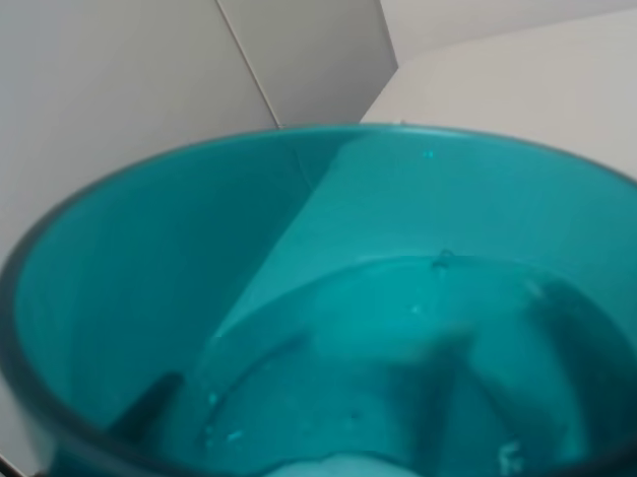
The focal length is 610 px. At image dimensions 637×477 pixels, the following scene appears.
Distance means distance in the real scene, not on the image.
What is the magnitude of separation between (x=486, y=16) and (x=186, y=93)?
39.7 cm

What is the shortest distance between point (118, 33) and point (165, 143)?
0.100 m

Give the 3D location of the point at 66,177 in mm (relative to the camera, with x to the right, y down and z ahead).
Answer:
(-203, -50, 504)

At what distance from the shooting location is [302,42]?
0.703 metres

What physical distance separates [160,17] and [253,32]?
11.8cm

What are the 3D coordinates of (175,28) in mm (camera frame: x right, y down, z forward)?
(-130, -190, 566)

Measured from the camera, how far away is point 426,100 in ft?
2.161

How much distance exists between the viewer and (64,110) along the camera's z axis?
0.497 m

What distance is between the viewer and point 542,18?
2.375ft

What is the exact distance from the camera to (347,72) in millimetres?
769

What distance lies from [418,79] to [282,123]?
16.7 cm

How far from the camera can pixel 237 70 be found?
631mm

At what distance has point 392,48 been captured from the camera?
33.17 inches

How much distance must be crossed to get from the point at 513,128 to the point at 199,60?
297 millimetres

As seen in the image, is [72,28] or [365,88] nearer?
[72,28]

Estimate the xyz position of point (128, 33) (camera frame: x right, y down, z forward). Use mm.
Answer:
(-161, -173, 530)

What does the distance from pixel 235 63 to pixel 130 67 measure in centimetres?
12.3

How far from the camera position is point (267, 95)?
2.202ft

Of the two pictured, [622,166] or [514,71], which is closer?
[622,166]

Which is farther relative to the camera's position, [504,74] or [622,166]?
[504,74]

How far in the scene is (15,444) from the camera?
49.0 cm
